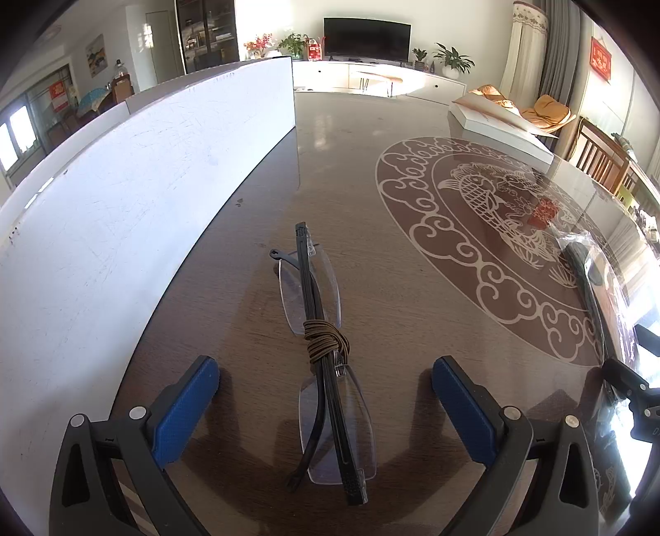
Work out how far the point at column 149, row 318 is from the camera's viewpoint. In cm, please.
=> approximately 13.0 centimetres
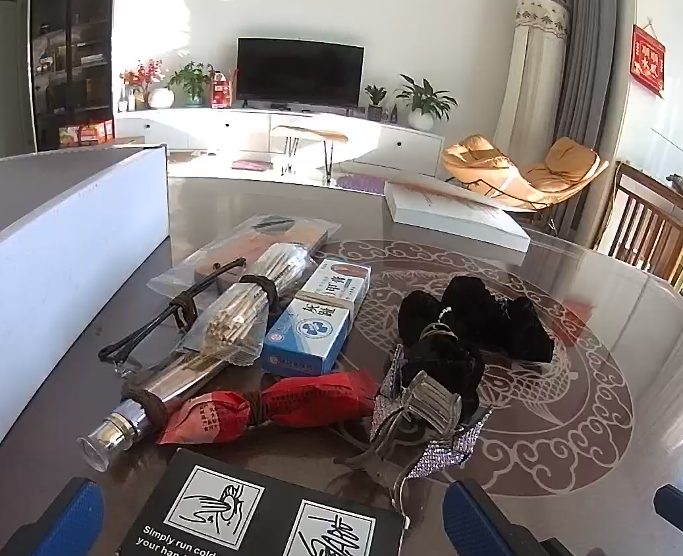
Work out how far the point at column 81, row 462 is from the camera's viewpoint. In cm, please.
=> approximately 16.5 centimetres
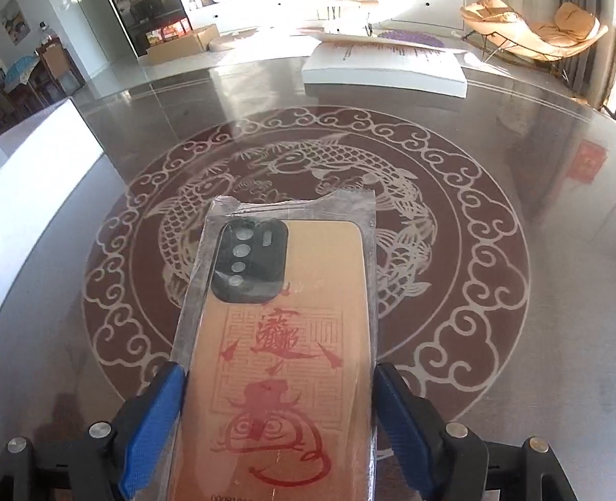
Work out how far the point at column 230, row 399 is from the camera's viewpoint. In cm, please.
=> approximately 10.1 centimetres
